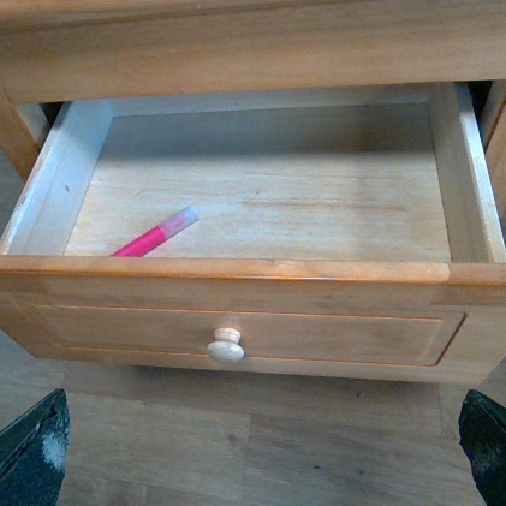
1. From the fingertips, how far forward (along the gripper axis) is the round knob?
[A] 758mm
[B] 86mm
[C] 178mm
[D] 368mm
[C] 178mm
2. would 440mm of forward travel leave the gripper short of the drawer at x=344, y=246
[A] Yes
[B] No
[B] No
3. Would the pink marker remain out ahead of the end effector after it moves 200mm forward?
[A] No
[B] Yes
[B] Yes
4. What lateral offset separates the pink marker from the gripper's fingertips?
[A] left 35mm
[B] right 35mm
[A] left 35mm
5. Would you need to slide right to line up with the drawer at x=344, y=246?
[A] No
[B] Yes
[B] Yes
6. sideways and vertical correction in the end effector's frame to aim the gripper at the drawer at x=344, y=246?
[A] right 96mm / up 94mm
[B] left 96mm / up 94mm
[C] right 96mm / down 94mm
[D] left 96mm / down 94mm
[C] right 96mm / down 94mm
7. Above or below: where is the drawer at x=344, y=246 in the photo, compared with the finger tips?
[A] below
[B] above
[B] above
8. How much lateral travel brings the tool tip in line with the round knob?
Left 3mm.
